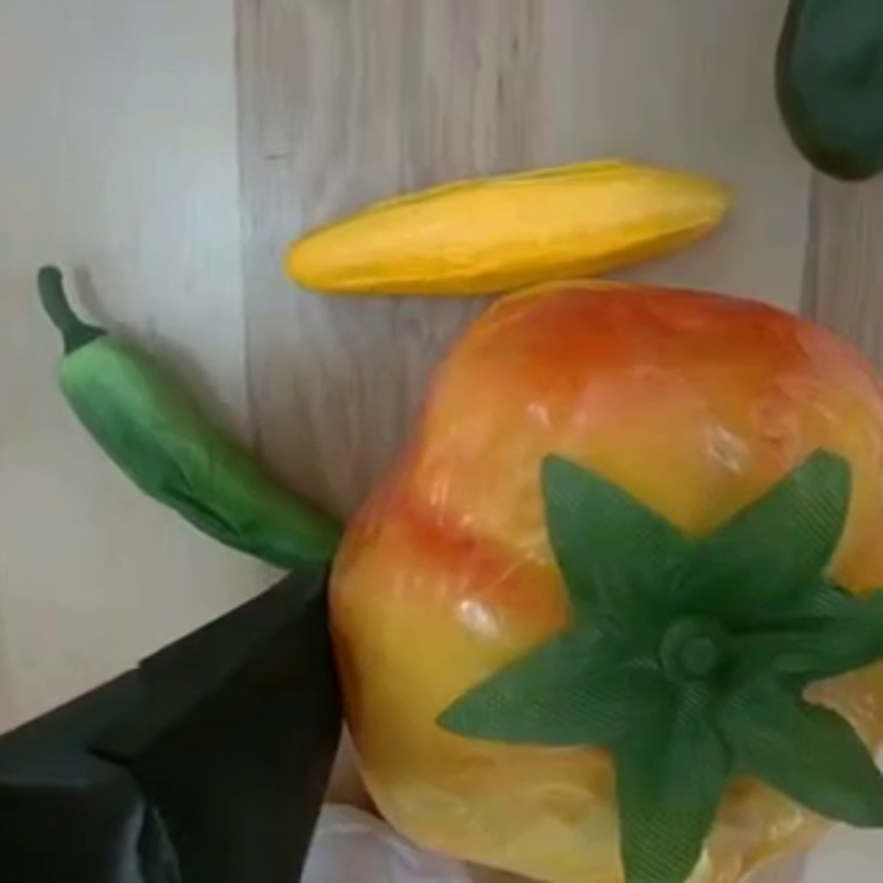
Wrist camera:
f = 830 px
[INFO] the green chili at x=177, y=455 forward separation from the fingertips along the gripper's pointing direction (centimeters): 2.0
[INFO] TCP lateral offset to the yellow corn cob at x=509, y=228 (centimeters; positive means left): 1.7
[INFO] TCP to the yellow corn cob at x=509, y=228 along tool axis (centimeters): 2.6
